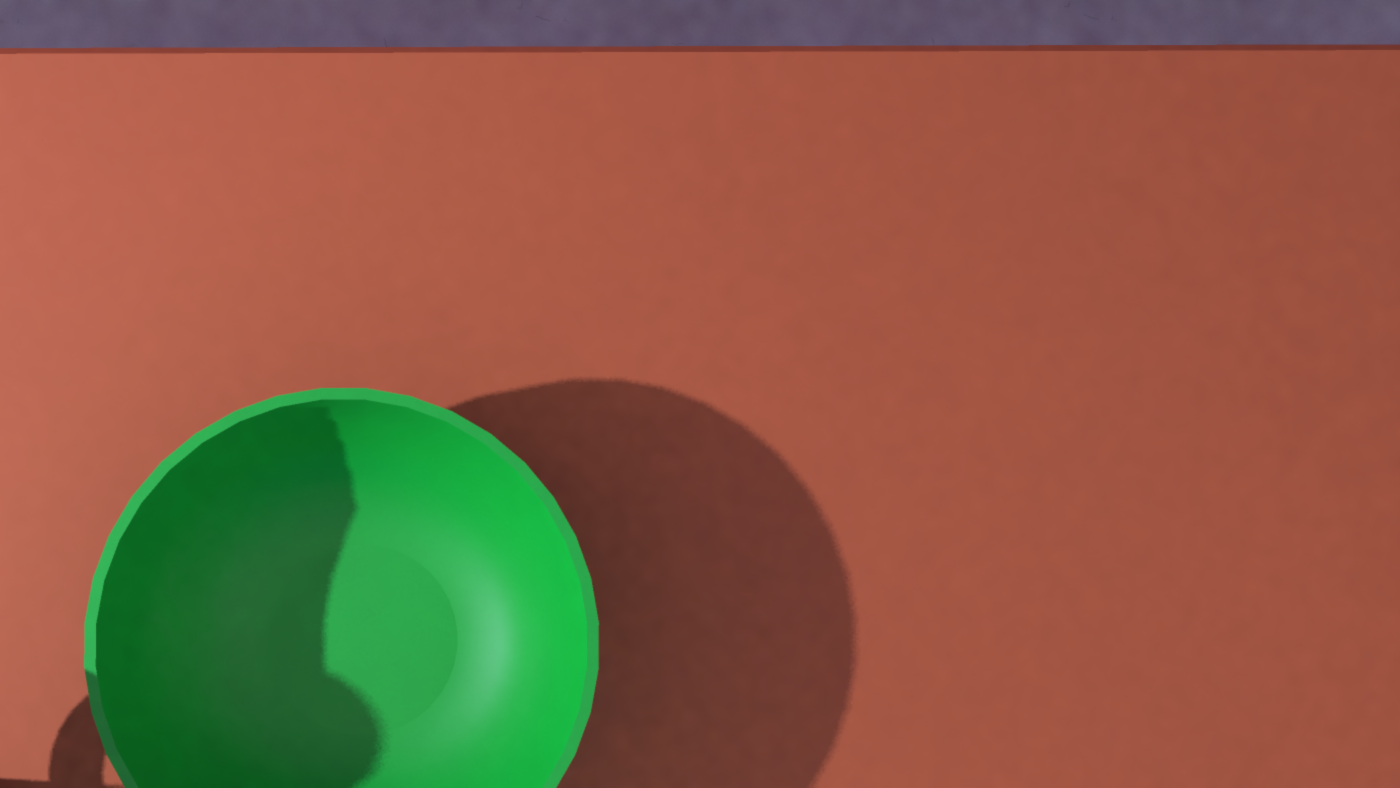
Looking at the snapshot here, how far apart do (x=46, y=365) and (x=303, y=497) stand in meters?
0.08

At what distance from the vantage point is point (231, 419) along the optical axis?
755mm

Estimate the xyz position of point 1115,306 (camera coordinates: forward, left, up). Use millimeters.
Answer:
(805, -115, 24)

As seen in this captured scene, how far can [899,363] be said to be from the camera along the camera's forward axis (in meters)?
0.81

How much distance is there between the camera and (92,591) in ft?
2.47

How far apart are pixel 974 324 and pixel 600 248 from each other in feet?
0.35

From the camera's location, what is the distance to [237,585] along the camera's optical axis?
0.80m

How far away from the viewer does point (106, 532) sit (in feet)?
2.63

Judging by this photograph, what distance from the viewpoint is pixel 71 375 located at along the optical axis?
805mm

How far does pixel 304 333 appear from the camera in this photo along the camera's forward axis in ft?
2.64

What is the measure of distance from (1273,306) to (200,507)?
0.30 m

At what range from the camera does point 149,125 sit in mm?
809

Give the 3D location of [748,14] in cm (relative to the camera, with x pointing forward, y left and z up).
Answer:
(153.9, -2.6, 20.1)

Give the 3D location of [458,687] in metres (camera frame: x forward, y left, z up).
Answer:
(0.796, 0.066, -0.080)

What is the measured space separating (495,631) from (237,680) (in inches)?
2.83

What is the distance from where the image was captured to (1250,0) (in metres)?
1.54

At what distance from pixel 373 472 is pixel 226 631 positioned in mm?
60

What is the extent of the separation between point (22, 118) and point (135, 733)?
0.579ft
